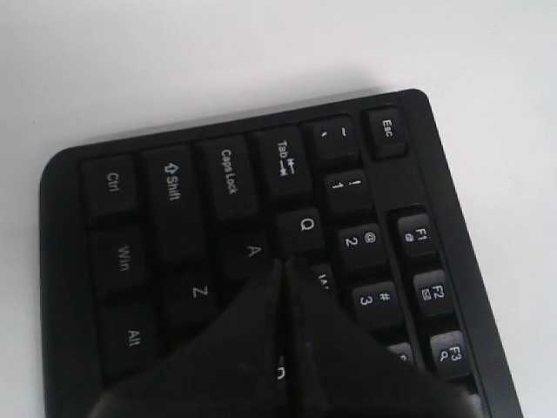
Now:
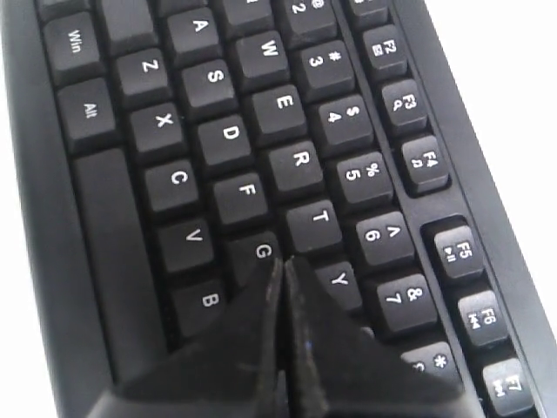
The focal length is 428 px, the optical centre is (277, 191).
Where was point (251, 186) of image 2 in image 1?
out of view
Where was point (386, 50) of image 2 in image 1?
[434, 294]
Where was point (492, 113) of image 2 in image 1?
[519, 335]
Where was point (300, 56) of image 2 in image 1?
[351, 293]
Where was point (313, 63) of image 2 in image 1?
[363, 302]
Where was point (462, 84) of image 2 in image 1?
[493, 302]
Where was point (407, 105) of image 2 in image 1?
[453, 357]
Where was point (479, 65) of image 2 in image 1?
[509, 283]
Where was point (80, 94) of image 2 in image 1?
[124, 317]
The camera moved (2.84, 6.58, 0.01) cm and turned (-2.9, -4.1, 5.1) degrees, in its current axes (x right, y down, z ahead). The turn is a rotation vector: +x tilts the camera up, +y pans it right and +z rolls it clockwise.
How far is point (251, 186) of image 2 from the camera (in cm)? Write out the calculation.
In image 1: out of view, so can't triangulate
Depth ≈ 13.0 cm
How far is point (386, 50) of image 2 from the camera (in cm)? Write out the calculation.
In image 1: (434, 294)
Lens distortion: small
Corrected for the turn = (434, 294) rotated by (2.9, 4.1, -5.1) degrees = (476, 258)
Parallax in y = 258 − 50 = 208 px
Pixels from centre = 258 − 191 = 67 px
Depth = (focal length × move down − pixels from centre × move ahead) / parallax = (428 × 6.58 − 67 × 0.01) / 208 = (2816.24 − 0.67) / 208 = 2815.57 / 208 = 13.5 cm
